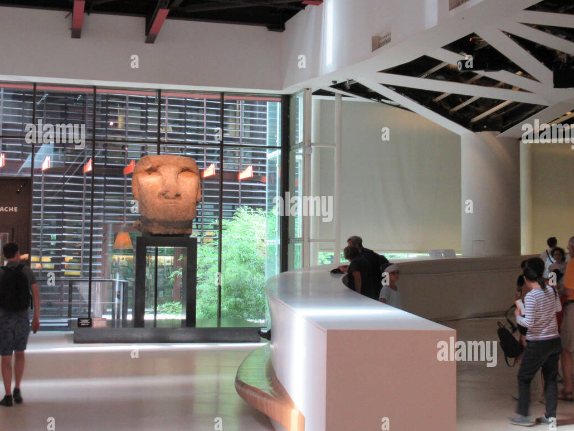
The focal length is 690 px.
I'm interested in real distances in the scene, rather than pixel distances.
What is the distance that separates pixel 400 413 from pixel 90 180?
13.4 metres

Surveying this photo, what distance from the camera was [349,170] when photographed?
1919cm

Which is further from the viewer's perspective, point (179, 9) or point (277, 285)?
point (179, 9)

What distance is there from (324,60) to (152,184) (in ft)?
14.1

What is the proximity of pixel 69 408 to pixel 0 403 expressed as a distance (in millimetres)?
811

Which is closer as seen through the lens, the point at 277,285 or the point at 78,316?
the point at 277,285

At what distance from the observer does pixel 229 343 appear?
12853 mm

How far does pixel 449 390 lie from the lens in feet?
13.4

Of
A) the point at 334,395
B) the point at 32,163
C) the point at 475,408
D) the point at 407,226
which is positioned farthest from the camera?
the point at 407,226

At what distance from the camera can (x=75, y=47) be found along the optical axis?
15.4m

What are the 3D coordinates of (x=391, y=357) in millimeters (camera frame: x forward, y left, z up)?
(4045, -622, -842)

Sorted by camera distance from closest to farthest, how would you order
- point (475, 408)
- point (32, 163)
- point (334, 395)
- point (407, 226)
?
point (334, 395) < point (475, 408) < point (32, 163) < point (407, 226)

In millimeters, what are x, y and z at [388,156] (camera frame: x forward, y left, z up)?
(19567, -2907, 1686)

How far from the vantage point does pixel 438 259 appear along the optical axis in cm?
1346

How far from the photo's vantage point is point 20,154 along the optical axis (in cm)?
1605

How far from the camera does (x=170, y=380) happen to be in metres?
8.96

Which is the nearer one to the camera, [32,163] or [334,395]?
[334,395]

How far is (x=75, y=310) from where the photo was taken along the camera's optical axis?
1599 cm

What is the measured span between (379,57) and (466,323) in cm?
544

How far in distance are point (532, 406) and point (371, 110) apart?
1358 cm

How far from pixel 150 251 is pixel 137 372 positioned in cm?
420

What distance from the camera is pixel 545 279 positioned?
248 inches

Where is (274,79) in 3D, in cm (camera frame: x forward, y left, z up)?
(1647, 30, 325)
